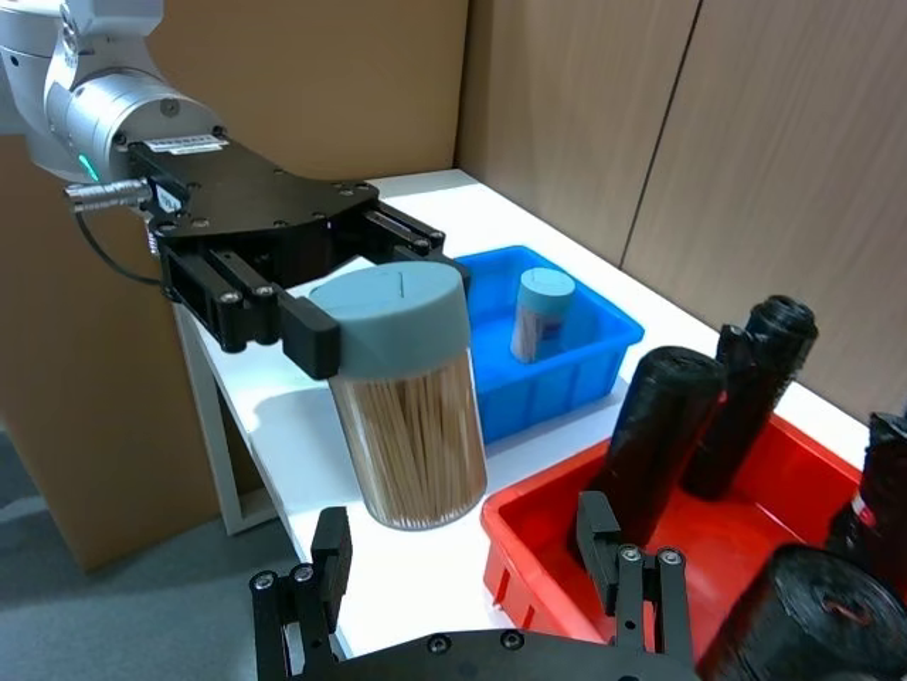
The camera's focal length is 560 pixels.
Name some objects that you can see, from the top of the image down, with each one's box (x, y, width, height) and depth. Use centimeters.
blue plastic bin: [458, 247, 185, 196], 42.9 cm
black wrapped bottle: [682, 295, 136, 204], 35.0 cm
black wrapped bottle: [591, 346, 133, 200], 27.5 cm
black wrapped bottle: [826, 413, 81, 181], 31.1 cm
red plastic bin: [482, 417, 378, 241], 39.9 cm
black wrapped bottle: [697, 545, 210, 136], 18.0 cm

